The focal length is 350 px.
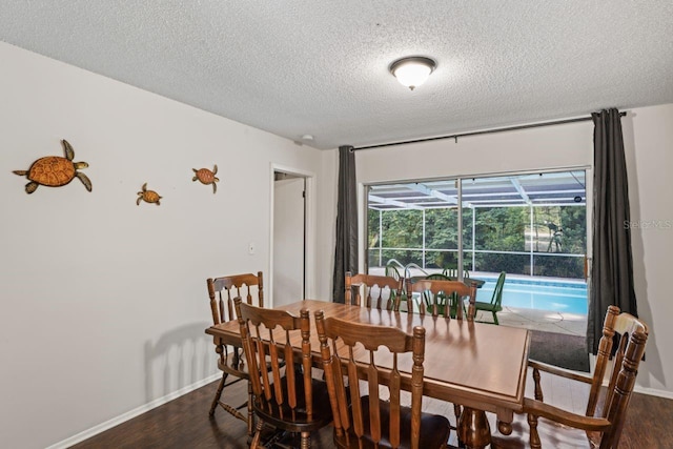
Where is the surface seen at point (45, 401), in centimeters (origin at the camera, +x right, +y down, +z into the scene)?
(-178, 108, 217)

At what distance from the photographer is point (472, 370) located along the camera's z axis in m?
1.53

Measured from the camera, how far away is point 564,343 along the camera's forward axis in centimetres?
420

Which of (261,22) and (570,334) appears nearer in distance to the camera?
(261,22)

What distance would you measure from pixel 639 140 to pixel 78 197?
14.4 ft

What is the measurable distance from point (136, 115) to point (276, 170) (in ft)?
5.42

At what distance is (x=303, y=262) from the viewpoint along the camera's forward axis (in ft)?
14.9

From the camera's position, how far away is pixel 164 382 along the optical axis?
9.29ft

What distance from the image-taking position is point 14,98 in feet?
6.77

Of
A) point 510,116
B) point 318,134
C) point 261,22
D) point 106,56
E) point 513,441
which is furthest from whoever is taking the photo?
point 318,134

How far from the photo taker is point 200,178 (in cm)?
314

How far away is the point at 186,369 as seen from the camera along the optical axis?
3012 millimetres

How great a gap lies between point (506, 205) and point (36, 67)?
425cm

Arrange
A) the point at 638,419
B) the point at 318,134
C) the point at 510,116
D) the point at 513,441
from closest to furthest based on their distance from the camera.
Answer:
the point at 513,441, the point at 638,419, the point at 510,116, the point at 318,134

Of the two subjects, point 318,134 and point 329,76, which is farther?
point 318,134

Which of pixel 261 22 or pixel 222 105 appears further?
pixel 222 105

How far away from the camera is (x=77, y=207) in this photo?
7.64 ft

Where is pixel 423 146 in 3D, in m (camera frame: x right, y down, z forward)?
(1.00, -0.90, 4.08)

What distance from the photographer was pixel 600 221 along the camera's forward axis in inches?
119

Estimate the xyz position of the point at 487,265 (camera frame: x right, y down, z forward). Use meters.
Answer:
(1.74, 0.47, 4.09)

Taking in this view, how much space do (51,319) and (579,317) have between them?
5.61 metres

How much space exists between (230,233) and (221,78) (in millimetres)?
1489

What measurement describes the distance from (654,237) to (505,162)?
1361mm
